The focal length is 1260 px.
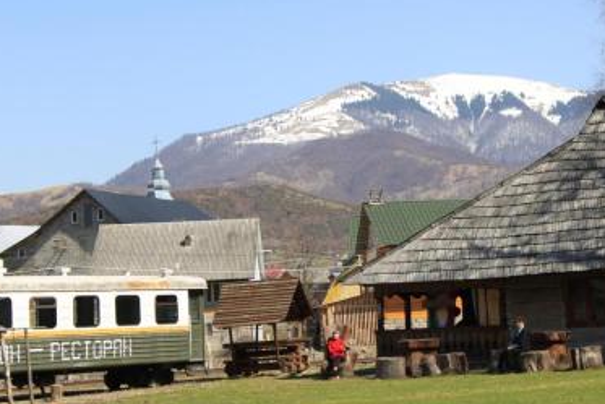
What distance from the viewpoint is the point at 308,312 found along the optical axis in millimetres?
37800

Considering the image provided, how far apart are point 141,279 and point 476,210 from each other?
31.7 ft

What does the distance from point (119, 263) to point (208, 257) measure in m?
6.15

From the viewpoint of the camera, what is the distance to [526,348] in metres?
30.4

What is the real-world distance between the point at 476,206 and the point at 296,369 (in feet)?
22.7

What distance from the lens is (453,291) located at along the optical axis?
115 feet

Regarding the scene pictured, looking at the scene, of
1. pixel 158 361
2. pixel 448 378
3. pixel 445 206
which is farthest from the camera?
pixel 445 206

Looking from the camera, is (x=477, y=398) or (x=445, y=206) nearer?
(x=477, y=398)

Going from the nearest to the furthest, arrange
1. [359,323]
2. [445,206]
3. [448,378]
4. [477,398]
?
1. [477,398]
2. [448,378]
3. [359,323]
4. [445,206]

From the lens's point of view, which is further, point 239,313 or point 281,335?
point 281,335

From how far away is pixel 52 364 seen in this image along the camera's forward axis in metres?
32.9

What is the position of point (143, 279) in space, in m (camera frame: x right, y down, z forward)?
(-4.51, 2.21, 35.64)

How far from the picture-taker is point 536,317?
1337 inches

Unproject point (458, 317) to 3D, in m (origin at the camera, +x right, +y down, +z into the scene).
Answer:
(5.01, 3.71, 40.48)

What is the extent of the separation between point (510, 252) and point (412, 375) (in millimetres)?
4865

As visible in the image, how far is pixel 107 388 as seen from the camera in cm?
3586

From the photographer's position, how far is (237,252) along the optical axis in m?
76.4

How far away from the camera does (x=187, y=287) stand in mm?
36641

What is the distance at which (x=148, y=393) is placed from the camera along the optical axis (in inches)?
1251

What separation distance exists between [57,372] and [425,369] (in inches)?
385

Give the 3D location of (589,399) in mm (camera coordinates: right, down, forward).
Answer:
(4832, 3330, 21154)

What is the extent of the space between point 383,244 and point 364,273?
3097 centimetres

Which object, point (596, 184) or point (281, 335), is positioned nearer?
point (596, 184)
